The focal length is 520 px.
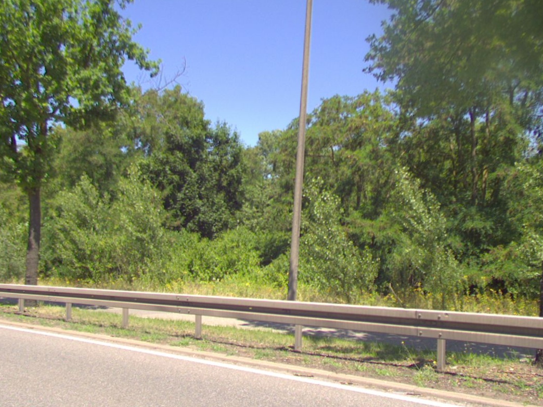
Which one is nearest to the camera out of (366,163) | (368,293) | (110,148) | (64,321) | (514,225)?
(64,321)

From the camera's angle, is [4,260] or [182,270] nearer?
[182,270]

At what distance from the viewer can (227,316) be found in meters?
7.52

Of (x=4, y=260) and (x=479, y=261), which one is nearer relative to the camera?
(x=479, y=261)

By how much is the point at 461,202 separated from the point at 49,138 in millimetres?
14296

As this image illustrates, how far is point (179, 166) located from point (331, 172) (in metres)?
9.82

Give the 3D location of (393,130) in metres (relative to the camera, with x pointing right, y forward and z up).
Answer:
(4.72, 20.75, 2.73)

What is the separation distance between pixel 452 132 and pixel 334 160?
6.84 metres

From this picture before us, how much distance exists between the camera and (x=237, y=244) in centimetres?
2611

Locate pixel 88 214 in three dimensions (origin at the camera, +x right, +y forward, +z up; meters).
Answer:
(-8.75, 24.39, -0.54)

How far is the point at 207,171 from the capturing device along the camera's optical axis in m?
30.7

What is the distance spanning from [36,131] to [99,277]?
37.4 ft

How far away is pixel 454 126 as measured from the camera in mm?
21001

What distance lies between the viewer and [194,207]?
2955cm

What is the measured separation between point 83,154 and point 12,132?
17913mm

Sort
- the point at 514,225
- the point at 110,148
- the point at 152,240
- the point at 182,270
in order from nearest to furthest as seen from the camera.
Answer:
the point at 514,225, the point at 152,240, the point at 182,270, the point at 110,148

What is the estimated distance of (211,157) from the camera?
108ft

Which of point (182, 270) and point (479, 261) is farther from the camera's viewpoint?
point (182, 270)

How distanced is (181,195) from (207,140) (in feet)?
14.2

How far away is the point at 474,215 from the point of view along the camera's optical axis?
1802 cm

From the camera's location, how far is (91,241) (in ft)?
77.1

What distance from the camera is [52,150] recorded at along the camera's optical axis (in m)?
12.9

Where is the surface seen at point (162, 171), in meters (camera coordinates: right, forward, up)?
(-6.26, 29.67, 1.78)
